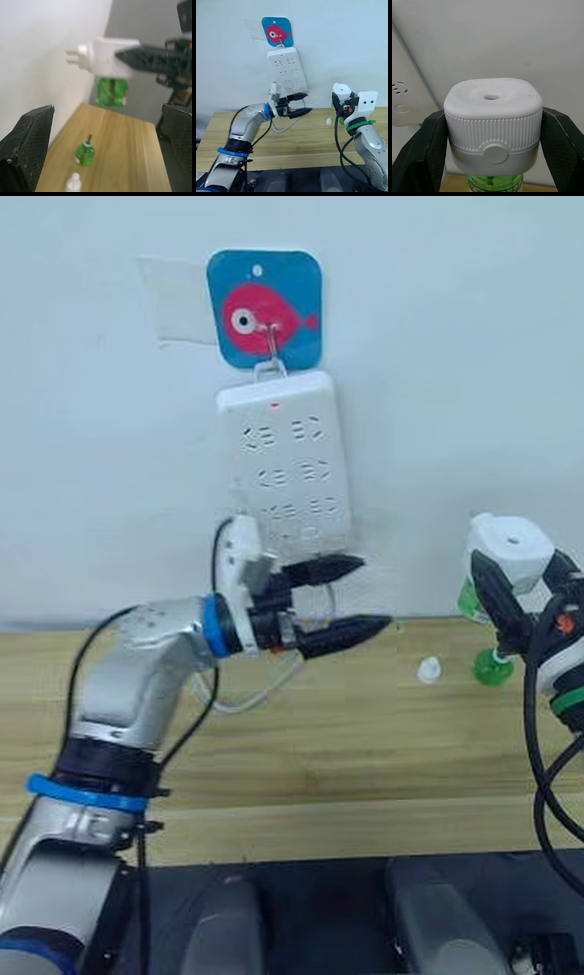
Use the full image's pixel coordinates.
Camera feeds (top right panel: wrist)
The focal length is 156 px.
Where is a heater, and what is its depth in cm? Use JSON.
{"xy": [493, 126], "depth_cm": 7.4}
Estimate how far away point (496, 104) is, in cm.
7.7
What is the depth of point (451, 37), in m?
0.20
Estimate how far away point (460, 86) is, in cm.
11.1
